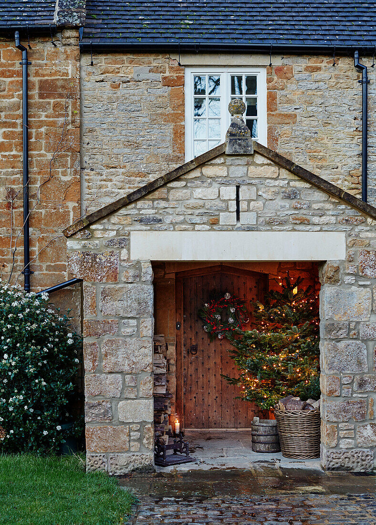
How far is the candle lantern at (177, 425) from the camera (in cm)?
704.3
